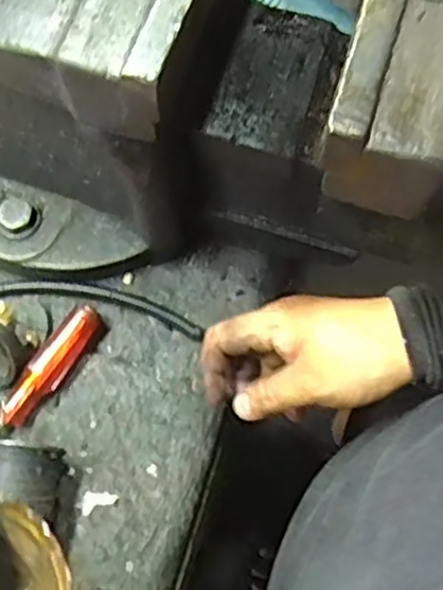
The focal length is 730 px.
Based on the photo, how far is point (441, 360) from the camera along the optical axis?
0.397 metres

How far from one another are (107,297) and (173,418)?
95 mm

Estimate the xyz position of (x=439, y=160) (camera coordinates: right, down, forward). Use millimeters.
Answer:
(81, -51, 274)

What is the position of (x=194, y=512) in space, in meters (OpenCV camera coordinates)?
(-0.019, 0.137, 0.499)

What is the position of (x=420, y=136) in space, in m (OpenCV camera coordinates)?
(0.075, -0.061, 0.275)

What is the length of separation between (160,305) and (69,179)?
0.114 meters

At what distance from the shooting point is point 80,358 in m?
0.509

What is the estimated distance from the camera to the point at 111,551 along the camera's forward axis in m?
0.486

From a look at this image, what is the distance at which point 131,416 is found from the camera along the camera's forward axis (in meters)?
0.507

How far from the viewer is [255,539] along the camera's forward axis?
1.279 m

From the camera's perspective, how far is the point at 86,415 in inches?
19.93

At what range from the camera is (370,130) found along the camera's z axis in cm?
27.3

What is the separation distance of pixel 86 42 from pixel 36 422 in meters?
0.298

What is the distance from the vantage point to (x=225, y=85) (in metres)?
0.411

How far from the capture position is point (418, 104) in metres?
0.280
